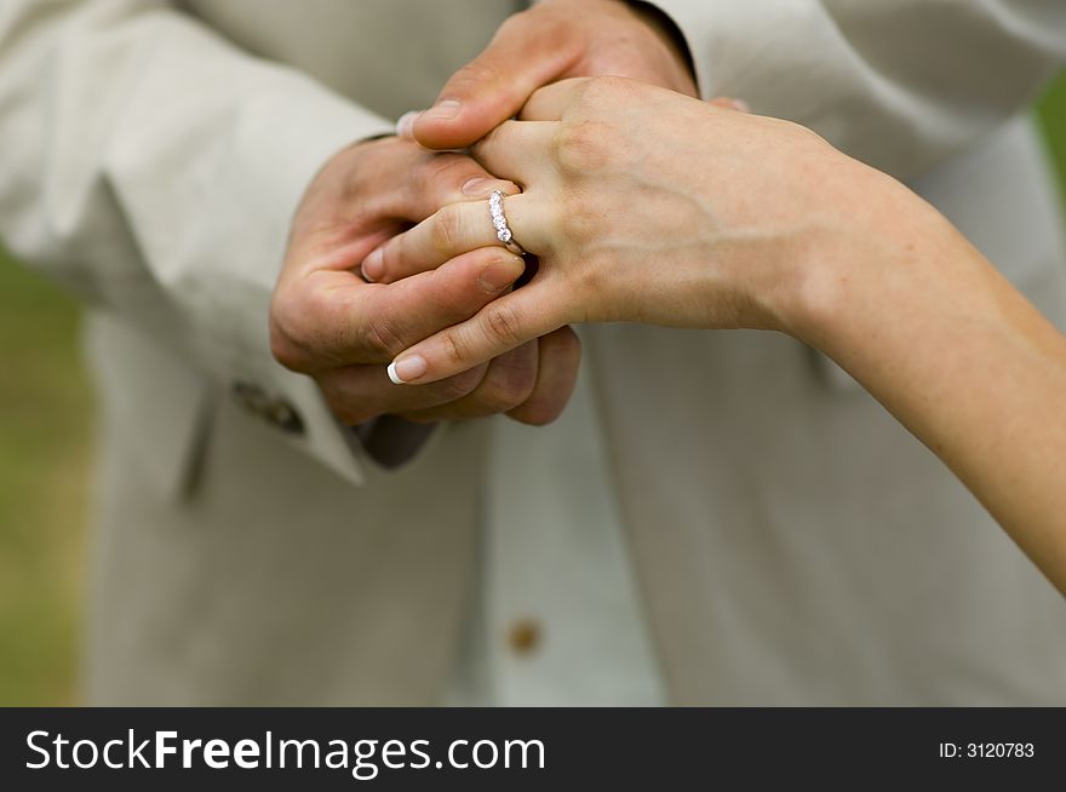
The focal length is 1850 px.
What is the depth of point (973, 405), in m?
0.460
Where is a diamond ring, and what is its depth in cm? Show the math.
Position in the image: (503, 223)
Endpoints: (492, 191), (515, 254)
Span in pixels = √((515 − 492)² + (254 − 191)²) = 67 px
Real span ≈ 1.9 cm
Distance = focal length × real span ÷ span in pixels = 1850 × 1.9 ÷ 67 = 52.5 cm
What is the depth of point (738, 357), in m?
0.655
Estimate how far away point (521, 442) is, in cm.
69.2
